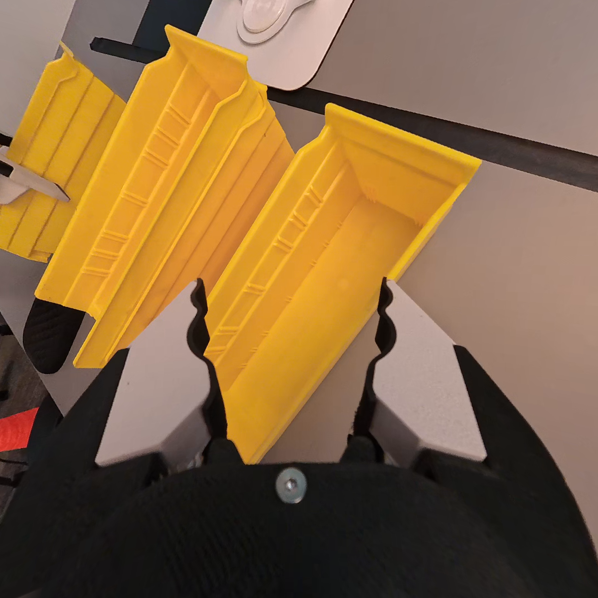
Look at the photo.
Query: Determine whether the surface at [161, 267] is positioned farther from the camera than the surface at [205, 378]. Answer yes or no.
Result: Yes
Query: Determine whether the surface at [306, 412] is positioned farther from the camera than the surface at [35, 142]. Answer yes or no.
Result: No
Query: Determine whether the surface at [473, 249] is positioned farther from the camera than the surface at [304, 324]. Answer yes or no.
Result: No
